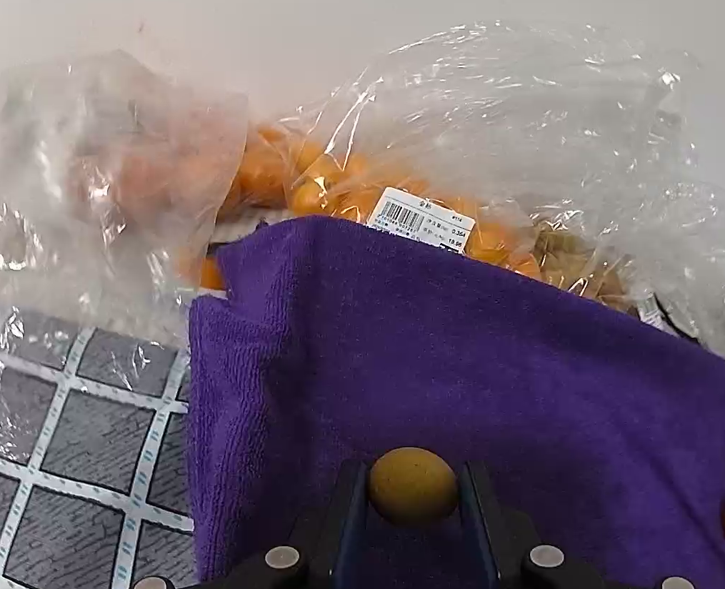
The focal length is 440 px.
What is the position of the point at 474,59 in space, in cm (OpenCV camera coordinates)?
(6.9, -16.0, 25.9)

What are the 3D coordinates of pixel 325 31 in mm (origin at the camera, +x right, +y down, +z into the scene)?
(-32, -192, 278)

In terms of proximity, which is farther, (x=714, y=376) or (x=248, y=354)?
(x=714, y=376)

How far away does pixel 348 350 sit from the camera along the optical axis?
0.181 meters

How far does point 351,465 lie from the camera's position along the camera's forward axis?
0.364ft

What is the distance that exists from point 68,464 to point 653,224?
0.389 m

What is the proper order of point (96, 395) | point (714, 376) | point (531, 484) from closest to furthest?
1. point (96, 395)
2. point (531, 484)
3. point (714, 376)

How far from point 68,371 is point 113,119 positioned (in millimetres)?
125

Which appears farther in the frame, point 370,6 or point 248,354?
point 370,6

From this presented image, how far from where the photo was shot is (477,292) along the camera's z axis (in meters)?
0.210

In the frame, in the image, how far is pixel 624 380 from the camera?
0.741ft

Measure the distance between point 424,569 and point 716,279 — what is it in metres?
0.376

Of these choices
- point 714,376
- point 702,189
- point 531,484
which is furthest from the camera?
point 702,189

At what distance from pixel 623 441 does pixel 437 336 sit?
0.377 ft

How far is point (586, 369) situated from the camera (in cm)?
22.3

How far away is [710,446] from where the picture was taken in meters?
0.207

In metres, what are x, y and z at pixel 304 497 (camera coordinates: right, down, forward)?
(-0.020, 0.063, 0.128)

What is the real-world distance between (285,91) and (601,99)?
237 mm

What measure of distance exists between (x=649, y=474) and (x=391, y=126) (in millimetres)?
253

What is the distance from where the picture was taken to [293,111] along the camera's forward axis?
28.3cm

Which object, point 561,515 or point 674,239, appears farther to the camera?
point 674,239

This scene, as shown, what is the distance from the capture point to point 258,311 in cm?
14.7

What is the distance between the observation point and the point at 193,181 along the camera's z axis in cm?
19.9
